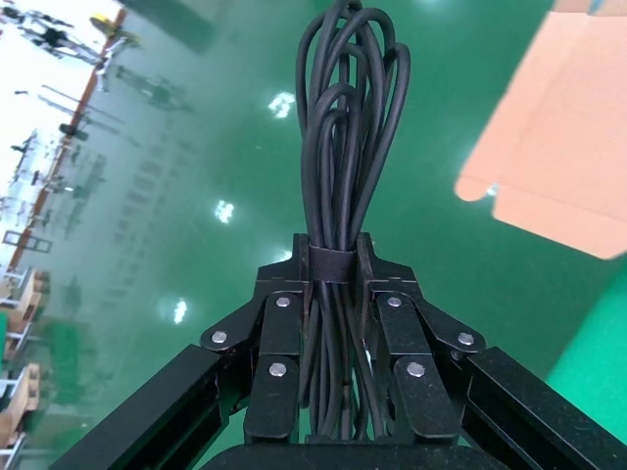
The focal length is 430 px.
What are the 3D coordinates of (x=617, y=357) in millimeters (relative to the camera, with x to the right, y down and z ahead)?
(307, 124, 428)

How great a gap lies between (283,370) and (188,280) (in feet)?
3.653

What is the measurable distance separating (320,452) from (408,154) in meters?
0.656

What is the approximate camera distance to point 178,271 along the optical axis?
1.209 m

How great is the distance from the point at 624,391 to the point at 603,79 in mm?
346

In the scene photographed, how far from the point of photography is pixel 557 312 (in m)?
0.477

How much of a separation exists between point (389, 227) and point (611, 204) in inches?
11.83

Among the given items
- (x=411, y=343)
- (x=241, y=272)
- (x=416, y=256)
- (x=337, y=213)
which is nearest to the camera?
(x=411, y=343)

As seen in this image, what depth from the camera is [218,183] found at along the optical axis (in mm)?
1155

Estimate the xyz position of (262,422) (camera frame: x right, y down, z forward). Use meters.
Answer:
(-0.010, 0.036, 0.081)

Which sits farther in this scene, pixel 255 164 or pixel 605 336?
pixel 255 164

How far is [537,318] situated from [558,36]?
0.364 meters

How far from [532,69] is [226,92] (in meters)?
0.902

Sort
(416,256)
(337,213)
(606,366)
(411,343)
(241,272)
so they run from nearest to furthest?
(411,343) → (337,213) → (606,366) → (416,256) → (241,272)

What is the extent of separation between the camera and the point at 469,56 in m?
0.644

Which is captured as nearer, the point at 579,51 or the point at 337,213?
the point at 337,213

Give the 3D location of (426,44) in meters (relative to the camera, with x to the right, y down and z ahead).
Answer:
(0.189, -0.318, 0.714)

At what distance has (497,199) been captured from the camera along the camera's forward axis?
0.555 meters

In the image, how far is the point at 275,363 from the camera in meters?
0.097

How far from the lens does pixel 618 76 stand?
48.8 cm

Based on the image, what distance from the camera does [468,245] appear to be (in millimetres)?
570

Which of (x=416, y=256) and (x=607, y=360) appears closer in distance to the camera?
(x=607, y=360)

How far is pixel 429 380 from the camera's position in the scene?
0.091 meters
